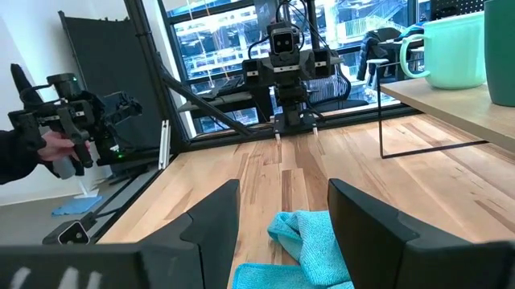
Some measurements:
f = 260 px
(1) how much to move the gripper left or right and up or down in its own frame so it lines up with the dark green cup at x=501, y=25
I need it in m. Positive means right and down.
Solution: [0.213, -0.076]
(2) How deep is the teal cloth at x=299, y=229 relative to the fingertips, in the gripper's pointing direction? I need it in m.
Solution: 0.137
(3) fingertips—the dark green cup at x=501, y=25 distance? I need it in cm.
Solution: 28.4
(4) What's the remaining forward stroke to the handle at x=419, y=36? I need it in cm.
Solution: 28.8
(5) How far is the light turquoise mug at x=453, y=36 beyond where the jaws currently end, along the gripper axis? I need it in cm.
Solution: 25.5
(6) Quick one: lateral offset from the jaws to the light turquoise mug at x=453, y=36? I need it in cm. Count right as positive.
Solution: 22.8
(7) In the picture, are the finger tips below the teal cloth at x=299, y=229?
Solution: nope
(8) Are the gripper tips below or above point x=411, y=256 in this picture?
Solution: above
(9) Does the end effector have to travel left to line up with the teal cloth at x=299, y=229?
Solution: nope
